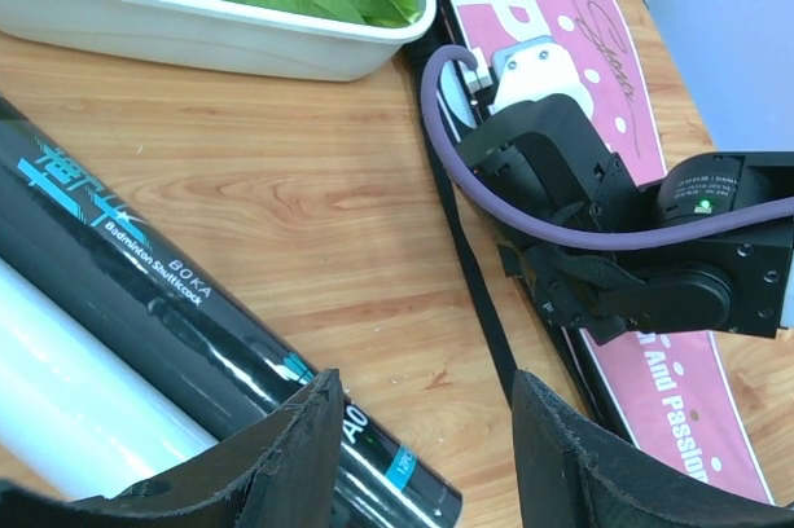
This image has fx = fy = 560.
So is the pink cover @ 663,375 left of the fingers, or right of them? Right
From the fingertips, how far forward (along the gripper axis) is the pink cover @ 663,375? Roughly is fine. 160 millimeters
